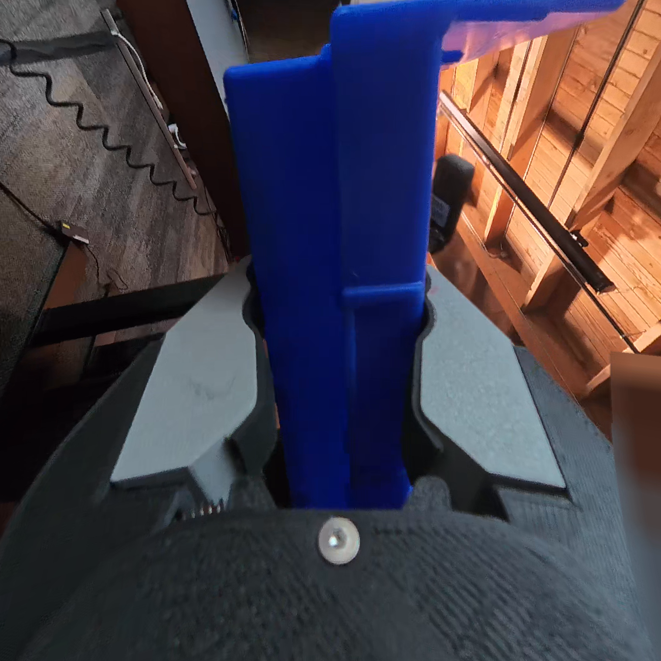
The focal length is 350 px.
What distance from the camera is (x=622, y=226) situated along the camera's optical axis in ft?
10.09

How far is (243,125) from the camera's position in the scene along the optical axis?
86 millimetres

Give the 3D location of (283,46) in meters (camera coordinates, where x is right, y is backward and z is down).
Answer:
(-0.064, -0.444, -0.389)

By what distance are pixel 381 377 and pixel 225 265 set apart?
2.60 metres

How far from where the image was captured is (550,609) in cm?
4.7

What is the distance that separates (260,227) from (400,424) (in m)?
0.08

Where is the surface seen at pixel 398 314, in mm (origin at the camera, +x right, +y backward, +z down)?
(20, -101, -5)

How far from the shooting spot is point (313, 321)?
113 millimetres

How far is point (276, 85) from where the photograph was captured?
80mm

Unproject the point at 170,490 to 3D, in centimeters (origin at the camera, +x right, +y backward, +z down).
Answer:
(-2.7, -6.4, 2.7)

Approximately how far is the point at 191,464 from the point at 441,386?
0.172ft

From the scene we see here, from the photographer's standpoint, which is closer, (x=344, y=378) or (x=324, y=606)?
(x=324, y=606)

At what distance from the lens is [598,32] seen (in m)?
2.72

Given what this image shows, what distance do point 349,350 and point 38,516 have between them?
0.07 m

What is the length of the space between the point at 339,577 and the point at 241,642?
13 millimetres

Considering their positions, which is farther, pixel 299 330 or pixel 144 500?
pixel 299 330

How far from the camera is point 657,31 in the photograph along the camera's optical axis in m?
2.30

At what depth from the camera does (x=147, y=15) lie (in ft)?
0.53

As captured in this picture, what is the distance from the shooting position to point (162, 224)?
1.68 metres

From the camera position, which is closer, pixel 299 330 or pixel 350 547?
pixel 350 547

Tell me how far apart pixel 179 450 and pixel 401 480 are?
9.1cm
